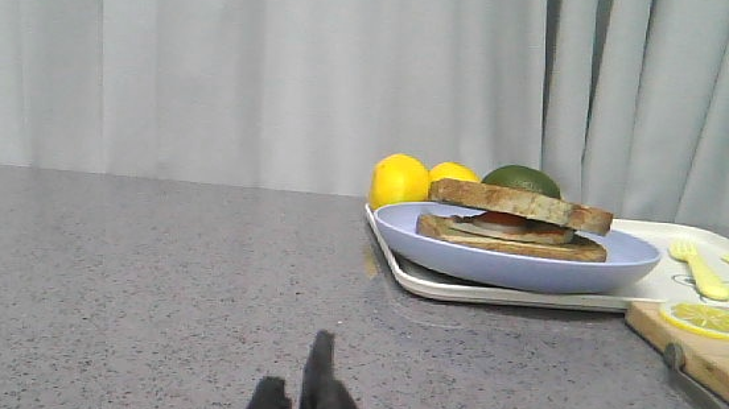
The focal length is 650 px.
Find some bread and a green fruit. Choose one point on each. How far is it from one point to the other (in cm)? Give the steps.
Bread: at (584, 244), depth ≈ 53.8 cm
Green fruit: at (515, 176), depth ≈ 66.3 cm
Difference in the image plane ≈ 7.8 cm
Depth difference = 66.3 - 53.8 = 12.5 cm
Distance = √(difference in the image plane² + depth difference²) = √(7.8² + 12.5²) = 14.7 cm
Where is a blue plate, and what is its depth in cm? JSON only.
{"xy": [589, 277], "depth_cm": 44.4}
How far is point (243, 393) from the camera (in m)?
0.326
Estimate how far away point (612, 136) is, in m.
0.768
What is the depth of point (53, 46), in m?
0.721
